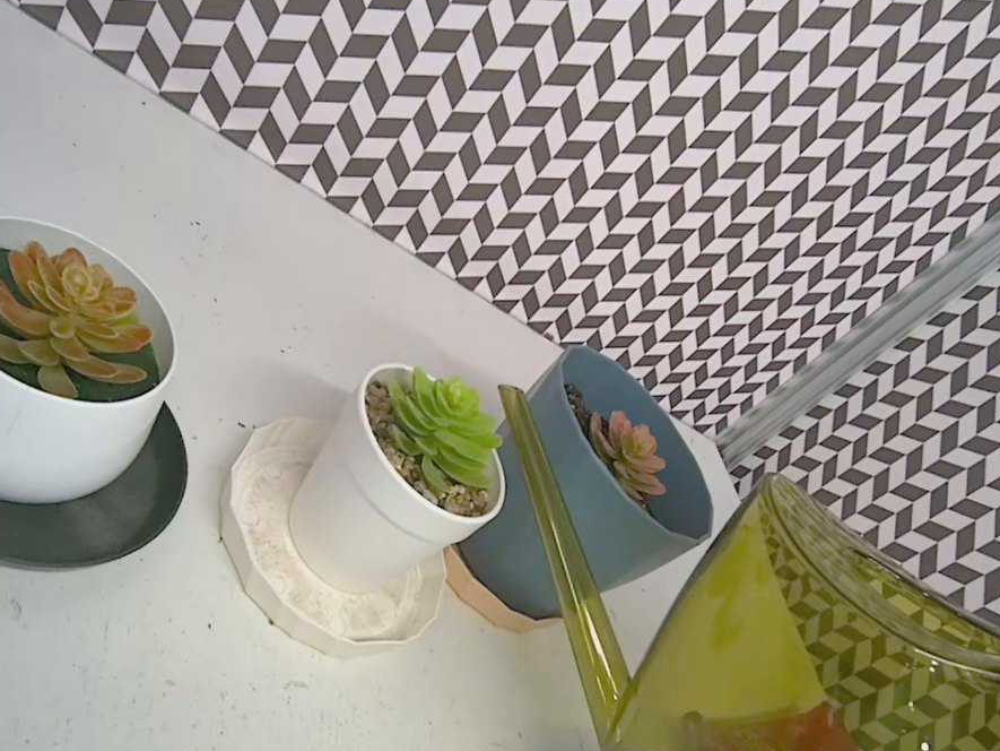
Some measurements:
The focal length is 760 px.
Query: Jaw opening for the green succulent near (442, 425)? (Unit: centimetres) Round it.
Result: 5 centimetres
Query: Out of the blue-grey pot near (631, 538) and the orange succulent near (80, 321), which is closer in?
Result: the orange succulent
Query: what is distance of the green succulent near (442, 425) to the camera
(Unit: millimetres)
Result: 384 millimetres
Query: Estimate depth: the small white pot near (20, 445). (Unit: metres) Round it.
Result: 0.29 metres
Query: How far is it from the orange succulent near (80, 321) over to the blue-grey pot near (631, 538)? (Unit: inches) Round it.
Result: 12 inches
